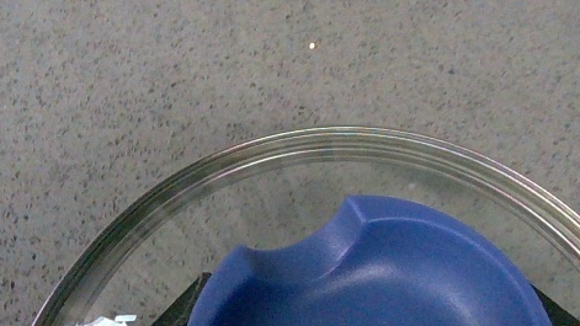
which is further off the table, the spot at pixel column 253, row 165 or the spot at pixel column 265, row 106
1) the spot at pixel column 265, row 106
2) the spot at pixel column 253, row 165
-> 2
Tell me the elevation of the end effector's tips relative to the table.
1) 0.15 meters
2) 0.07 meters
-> 2
